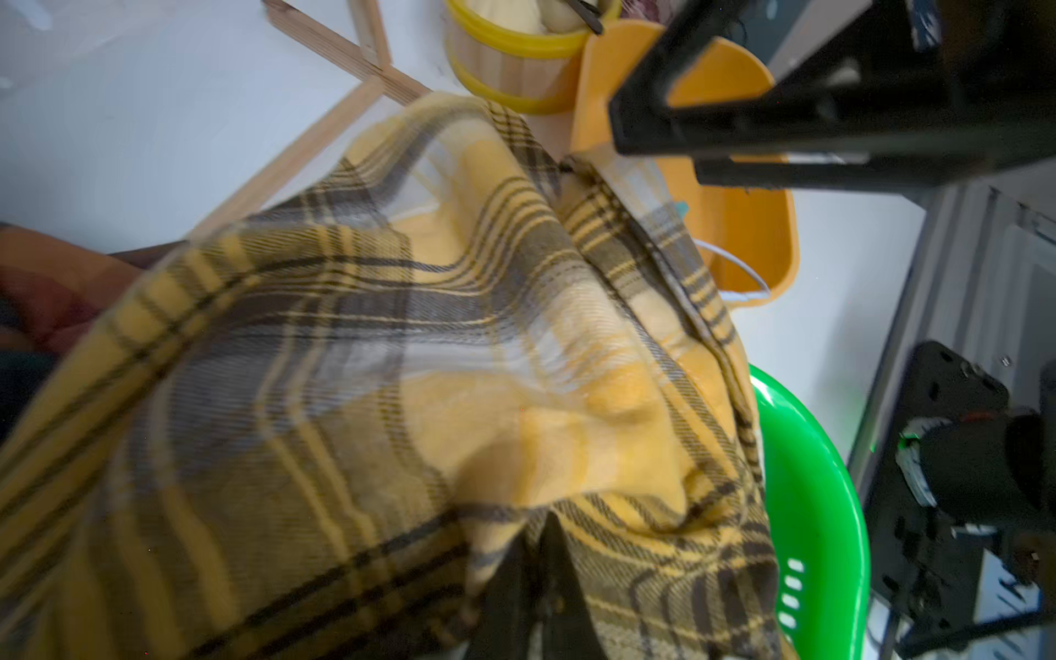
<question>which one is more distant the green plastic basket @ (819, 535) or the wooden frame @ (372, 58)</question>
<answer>the wooden frame</answer>
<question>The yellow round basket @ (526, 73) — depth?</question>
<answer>approximately 31.5 centimeters</answer>
